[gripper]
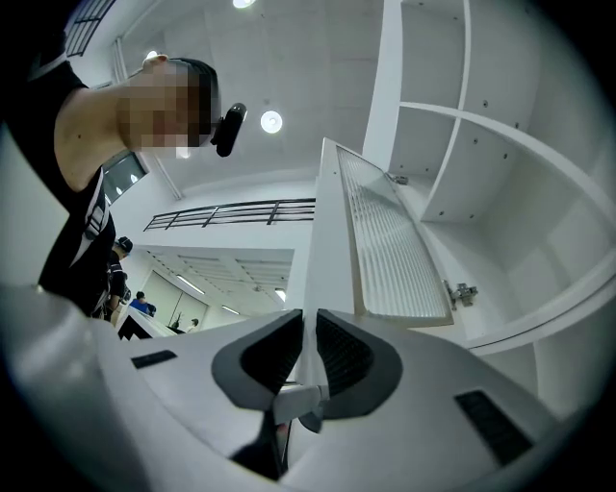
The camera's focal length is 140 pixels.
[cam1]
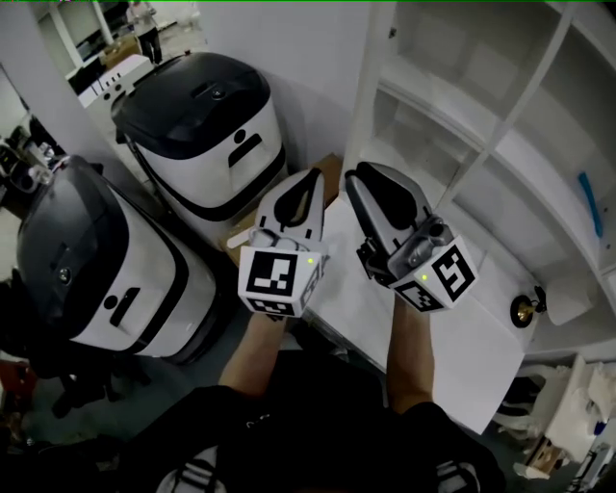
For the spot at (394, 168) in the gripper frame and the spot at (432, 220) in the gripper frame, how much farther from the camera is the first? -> 20 cm
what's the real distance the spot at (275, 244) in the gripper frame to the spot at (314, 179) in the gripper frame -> 279 cm
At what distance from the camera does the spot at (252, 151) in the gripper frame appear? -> 348 cm
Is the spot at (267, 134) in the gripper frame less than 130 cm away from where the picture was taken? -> no
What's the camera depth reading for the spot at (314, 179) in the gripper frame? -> 397 cm
